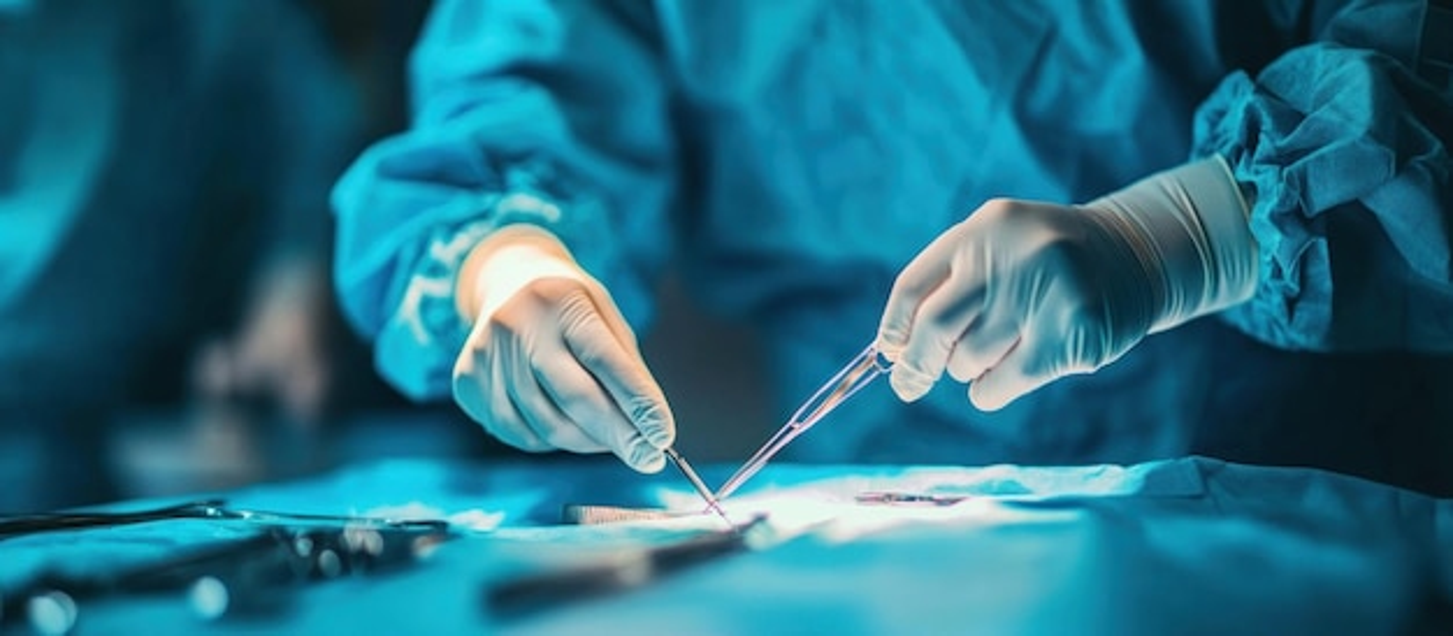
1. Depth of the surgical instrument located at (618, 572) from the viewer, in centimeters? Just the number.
83.5
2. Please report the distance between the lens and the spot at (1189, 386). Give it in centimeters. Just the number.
114.5
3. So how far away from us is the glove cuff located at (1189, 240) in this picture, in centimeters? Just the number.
102.9
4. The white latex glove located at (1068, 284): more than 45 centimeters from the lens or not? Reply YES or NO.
YES
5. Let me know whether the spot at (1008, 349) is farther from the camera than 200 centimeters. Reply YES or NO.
NO
